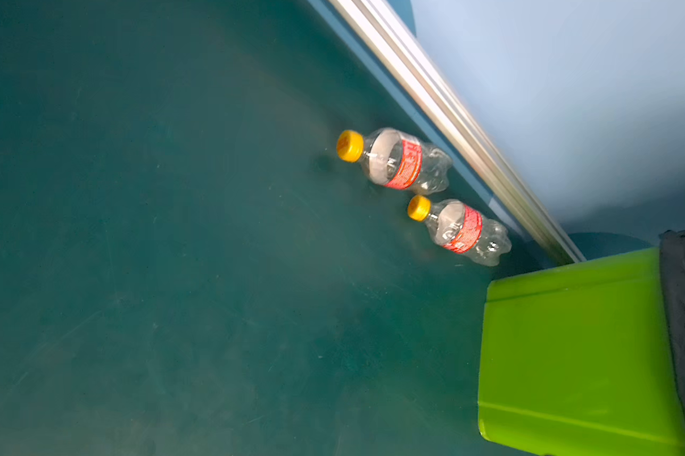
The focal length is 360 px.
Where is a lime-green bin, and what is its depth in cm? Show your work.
Location: (569, 359)
Edges: (478, 413), (673, 376)
Span in the image = √((673 − 478)² + (413 − 376)²) = 198 px
Physical span ≈ 22.9 cm
Distance from the camera = focal length × physical span ÷ span in the image = 360 × 22.9 ÷ 198 = 41.6 cm
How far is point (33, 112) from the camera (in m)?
0.254
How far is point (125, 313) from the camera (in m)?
0.271
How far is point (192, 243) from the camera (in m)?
0.307
